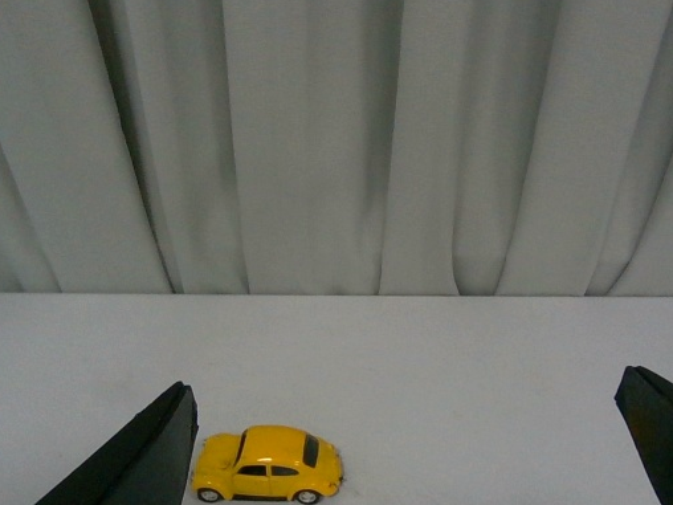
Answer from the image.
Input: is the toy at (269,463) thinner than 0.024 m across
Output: no
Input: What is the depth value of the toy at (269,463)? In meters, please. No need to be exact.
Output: 0.36 m
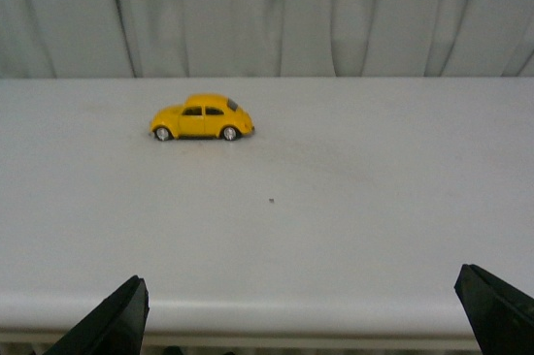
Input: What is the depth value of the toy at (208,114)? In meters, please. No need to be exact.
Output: 0.47 m
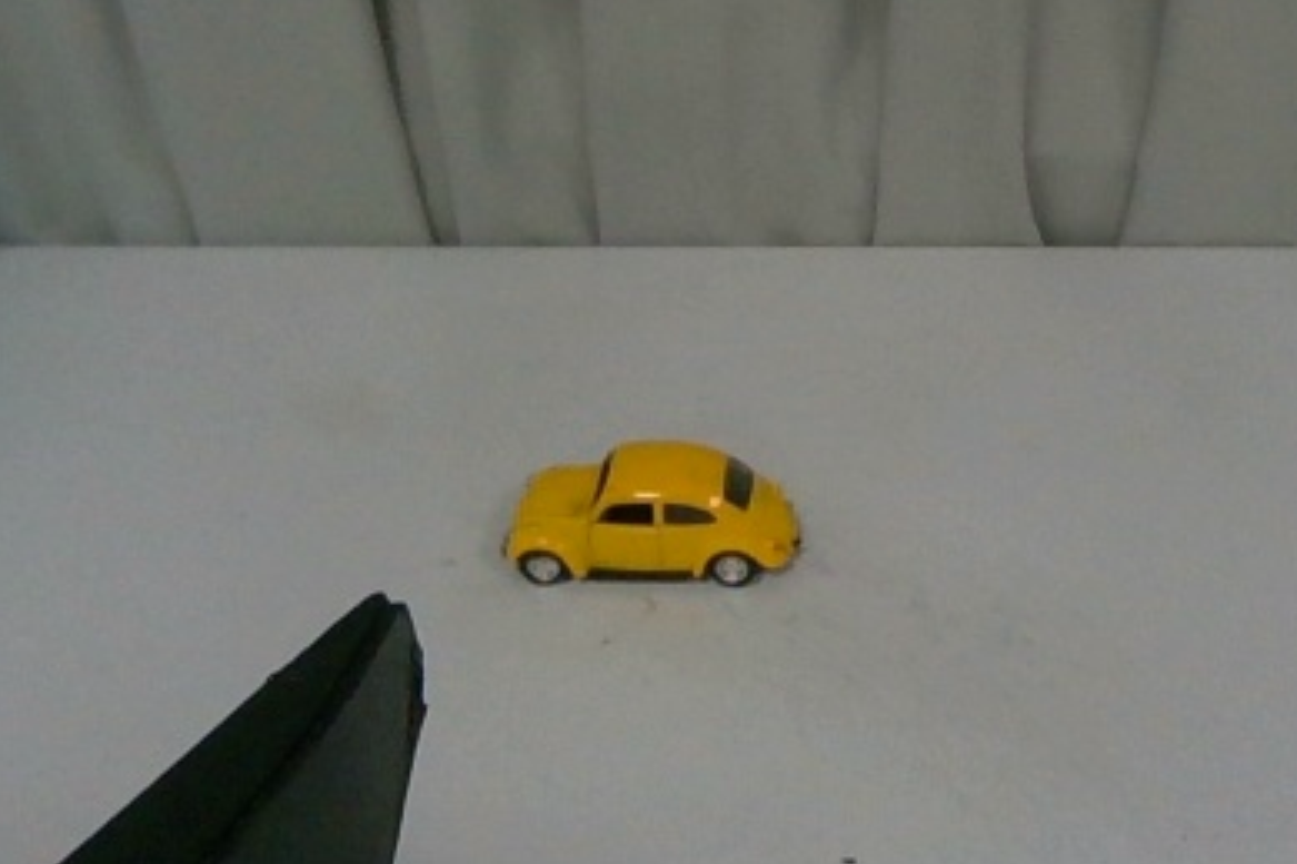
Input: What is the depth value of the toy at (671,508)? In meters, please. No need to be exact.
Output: 0.46 m
